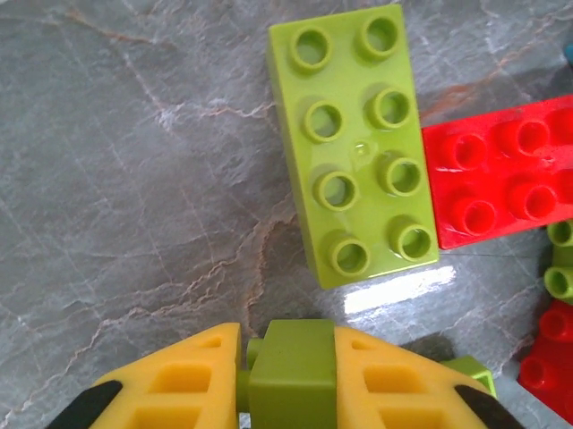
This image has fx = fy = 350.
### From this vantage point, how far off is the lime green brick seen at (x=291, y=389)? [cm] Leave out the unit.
7.0

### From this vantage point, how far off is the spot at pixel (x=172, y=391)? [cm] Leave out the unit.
7.0

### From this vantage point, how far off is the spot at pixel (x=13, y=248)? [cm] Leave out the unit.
9.7

